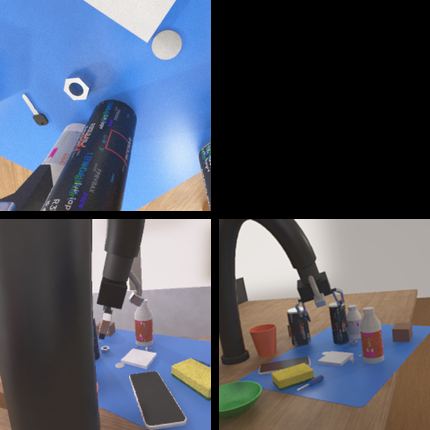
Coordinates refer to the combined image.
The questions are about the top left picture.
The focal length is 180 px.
How far is the key located at (37, 115) from where the picture was taken?
Around 24.8 cm
How far does the camera sit from the coin located at (166, 44)?
Around 15.5 cm
Estimate how far from the lens the nut located at (75, 91) is.
Around 20.4 cm
How far does the camera sit from the point at (98, 103)?
Around 20.7 cm
